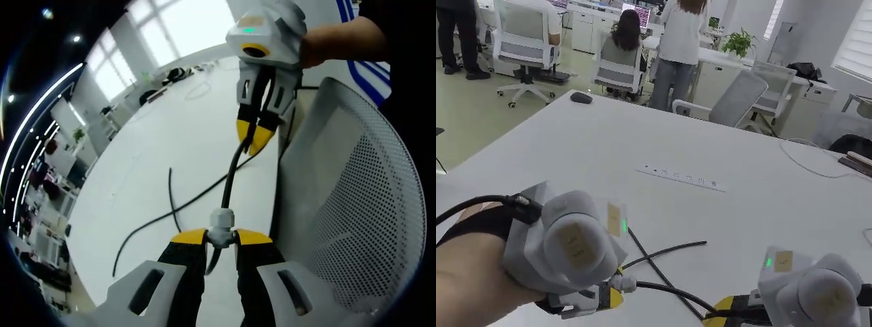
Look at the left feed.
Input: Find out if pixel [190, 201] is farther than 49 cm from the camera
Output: nope
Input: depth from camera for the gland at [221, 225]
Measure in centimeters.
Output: The camera is 10.6 cm from the gland at [221, 225].
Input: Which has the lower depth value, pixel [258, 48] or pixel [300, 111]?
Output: Should be pixel [258, 48].
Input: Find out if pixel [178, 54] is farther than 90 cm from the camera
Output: yep
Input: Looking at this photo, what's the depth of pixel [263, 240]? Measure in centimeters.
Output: Somewhere near 8.5 cm.
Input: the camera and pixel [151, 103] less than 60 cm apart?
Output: nope
